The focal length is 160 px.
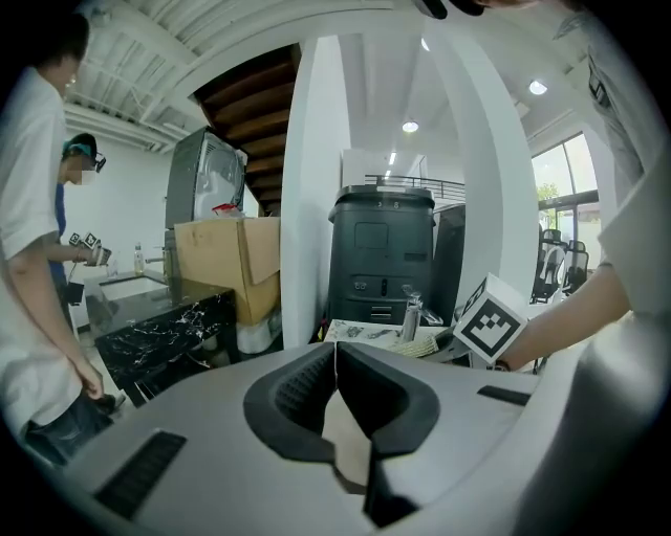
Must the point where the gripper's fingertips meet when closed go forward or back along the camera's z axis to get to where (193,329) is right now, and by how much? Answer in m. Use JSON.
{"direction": "forward", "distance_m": 0.289}

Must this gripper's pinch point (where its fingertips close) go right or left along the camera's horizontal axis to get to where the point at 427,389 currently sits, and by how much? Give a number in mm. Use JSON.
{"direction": "right", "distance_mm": 29}

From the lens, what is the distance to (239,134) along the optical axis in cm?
150.2

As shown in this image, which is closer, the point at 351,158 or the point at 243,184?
the point at 243,184

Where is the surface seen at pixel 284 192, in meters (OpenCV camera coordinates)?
(-0.255, -0.363, 0.726)

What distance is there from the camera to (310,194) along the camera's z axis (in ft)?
2.83

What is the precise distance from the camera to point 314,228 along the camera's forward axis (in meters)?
0.95

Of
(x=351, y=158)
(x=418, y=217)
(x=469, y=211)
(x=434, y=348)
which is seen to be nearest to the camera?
(x=434, y=348)

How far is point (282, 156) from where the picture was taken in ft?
6.13

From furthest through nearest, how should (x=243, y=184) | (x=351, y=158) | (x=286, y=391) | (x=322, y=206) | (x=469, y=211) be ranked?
(x=351, y=158) > (x=243, y=184) > (x=322, y=206) > (x=469, y=211) > (x=286, y=391)

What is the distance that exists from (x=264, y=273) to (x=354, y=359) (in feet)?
2.16

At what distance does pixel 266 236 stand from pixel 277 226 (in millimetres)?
101

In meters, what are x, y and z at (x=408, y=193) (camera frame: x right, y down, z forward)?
(0.337, -0.337, 0.668)

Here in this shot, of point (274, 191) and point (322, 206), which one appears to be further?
point (274, 191)

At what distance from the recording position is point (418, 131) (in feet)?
10.97

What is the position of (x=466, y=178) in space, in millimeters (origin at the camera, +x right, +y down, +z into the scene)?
(610, -408, 567)

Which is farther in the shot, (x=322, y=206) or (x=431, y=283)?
(x=322, y=206)

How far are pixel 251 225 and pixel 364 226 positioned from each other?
0.51 m

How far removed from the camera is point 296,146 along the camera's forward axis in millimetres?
689

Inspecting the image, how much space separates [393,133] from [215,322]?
527.2cm

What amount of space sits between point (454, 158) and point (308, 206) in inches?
200.05

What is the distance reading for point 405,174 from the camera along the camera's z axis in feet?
12.76

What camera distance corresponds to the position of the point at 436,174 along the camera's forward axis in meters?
3.67

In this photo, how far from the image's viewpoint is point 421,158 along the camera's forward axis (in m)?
3.62

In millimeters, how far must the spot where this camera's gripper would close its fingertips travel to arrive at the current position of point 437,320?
287

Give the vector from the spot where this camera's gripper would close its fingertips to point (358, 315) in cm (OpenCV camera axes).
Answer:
(10.8, 21.7, 70.8)

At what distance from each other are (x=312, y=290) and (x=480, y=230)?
92.4 cm
